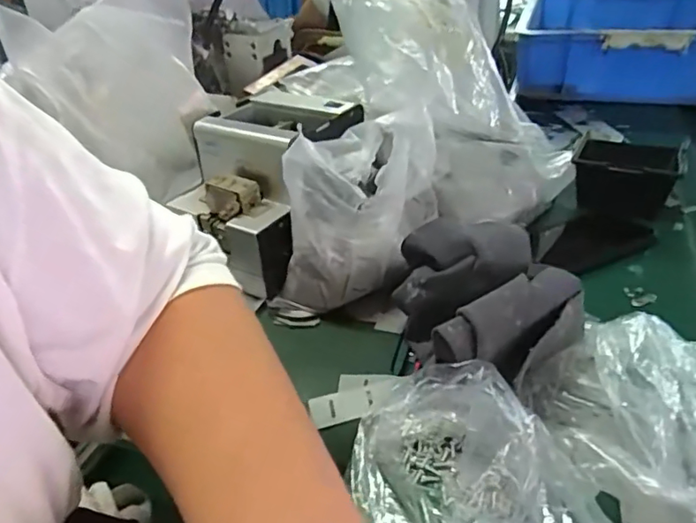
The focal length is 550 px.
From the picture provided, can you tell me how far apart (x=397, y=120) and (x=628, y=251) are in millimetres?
289

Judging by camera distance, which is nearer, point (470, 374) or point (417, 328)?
point (470, 374)

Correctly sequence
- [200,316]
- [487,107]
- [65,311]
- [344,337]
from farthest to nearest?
[487,107] > [344,337] > [200,316] > [65,311]

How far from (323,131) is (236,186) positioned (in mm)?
99

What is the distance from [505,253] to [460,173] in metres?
0.160

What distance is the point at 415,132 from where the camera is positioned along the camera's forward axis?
520 millimetres

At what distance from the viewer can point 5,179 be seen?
0.221m

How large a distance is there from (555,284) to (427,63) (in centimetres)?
28.7

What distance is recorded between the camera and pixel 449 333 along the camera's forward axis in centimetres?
38.1

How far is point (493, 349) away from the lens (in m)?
0.381

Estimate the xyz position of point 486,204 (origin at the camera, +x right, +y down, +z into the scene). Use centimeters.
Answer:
(14.2, -5.8, 56.3)

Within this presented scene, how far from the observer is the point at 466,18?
65.6cm

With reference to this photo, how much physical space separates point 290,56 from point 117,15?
284 mm

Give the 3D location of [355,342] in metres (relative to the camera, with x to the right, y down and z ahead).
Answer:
(0.007, 0.072, 0.486)

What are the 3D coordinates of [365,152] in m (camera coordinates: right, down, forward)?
(0.016, -0.099, 0.499)

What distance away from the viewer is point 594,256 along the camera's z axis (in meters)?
0.590

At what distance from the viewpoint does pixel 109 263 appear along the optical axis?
265 millimetres

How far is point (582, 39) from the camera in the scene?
94.0 centimetres

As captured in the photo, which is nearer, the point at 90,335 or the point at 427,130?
the point at 90,335

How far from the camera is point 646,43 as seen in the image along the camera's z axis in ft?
3.011

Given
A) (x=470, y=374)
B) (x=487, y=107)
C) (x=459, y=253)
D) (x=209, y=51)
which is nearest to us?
(x=470, y=374)

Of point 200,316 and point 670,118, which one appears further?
point 670,118

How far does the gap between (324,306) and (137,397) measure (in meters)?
0.235
